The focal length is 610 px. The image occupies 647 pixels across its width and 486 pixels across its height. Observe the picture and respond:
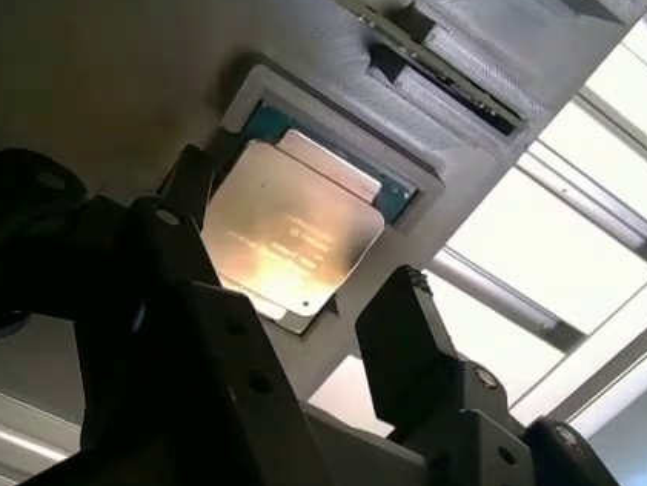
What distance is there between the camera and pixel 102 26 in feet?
0.465

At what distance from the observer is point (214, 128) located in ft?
0.512

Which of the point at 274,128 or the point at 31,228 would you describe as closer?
the point at 31,228

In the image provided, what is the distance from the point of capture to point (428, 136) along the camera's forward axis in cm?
16.4

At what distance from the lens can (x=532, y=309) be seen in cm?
20.5

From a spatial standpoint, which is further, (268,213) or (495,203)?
(495,203)

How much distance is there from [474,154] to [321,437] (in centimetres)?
10.5

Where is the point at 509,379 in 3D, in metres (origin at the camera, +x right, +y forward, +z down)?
(0.065, 0.217, 0.048)

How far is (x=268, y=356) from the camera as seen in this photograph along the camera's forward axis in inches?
3.33

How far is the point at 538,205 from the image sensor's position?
186mm

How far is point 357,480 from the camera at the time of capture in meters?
0.081

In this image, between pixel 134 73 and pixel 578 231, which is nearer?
pixel 134 73

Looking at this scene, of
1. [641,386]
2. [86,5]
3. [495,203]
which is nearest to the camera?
[86,5]

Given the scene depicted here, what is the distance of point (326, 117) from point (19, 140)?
0.261ft

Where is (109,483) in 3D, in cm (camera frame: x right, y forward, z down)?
(-2.4, 6.5, 2.7)

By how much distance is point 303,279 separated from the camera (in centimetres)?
16.3

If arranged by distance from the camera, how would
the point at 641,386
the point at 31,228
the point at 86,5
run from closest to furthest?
the point at 31,228 < the point at 86,5 < the point at 641,386

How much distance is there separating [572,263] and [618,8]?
0.088m

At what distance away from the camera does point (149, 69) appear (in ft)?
0.484

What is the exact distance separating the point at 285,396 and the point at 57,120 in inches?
4.26

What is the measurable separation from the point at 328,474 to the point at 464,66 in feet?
0.307

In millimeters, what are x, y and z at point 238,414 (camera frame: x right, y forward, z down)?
(-10, 70, 20)

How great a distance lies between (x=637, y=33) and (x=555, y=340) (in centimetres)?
10.0
